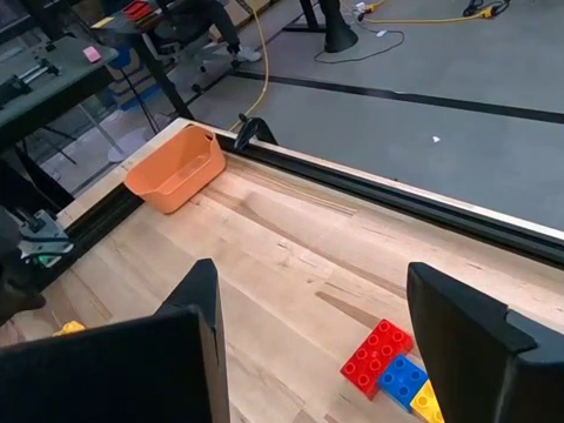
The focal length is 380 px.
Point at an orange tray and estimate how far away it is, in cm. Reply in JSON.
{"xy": [188, 148], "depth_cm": 68.5}
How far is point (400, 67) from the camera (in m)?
2.465
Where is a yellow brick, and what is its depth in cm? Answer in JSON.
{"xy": [423, 397], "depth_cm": 30.0}
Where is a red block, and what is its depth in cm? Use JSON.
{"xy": [389, 342], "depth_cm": 34.1}
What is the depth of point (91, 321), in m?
0.508
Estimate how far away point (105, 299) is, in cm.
53.0
